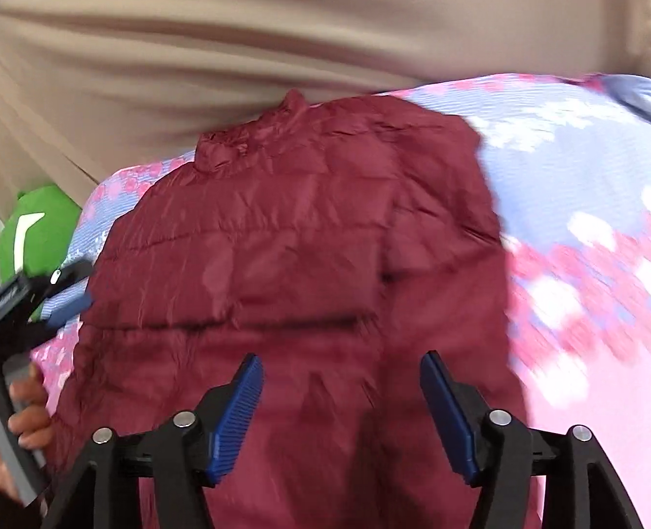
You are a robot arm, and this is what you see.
1. I'd like the distance from the camera to point (558,245).
18.1 cm
2. Where along the depth axis is point (555,287), counting from the camera?
16.7 cm
3. Which one is closer up, point (277,146) or point (446,155)?
point (446,155)
4. What depth would a depth sensor at the camera report for point (595,370)?
12.3 cm
5. I'm checking: point (566,148) further than 40 cm from the camera?
no
6. What depth does the camera see point (392,425) at?
14.4 cm
